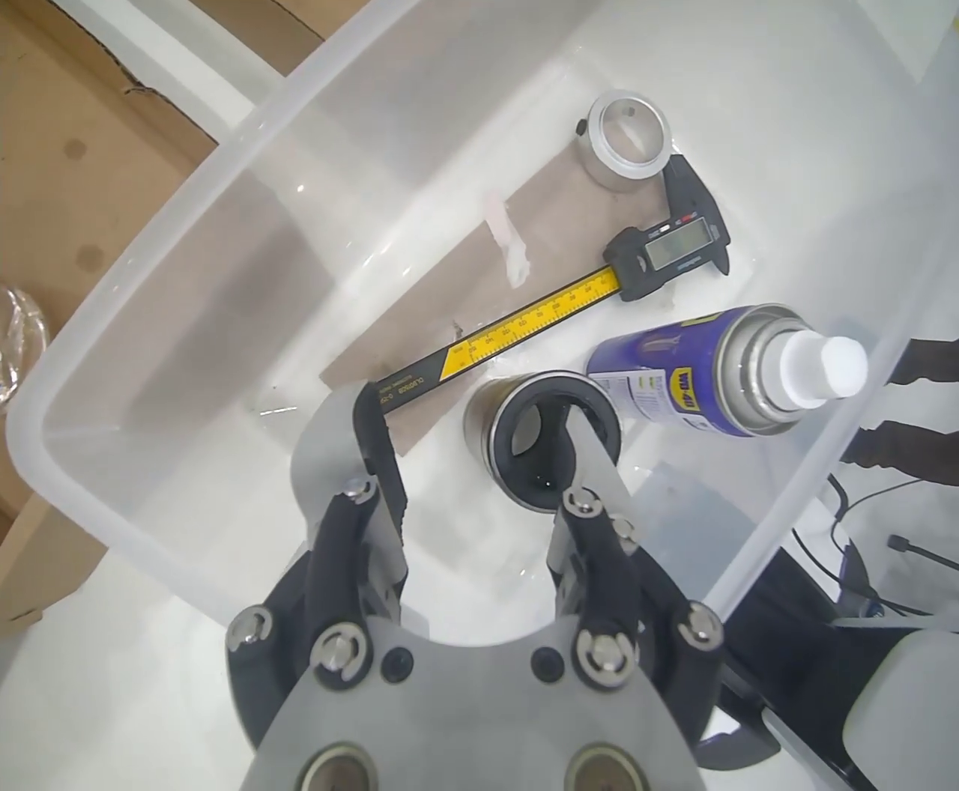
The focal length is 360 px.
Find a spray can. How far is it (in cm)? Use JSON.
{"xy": [740, 371], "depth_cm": 10.6}
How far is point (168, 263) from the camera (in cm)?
8.4
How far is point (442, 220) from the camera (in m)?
0.184
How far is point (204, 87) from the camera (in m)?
0.166
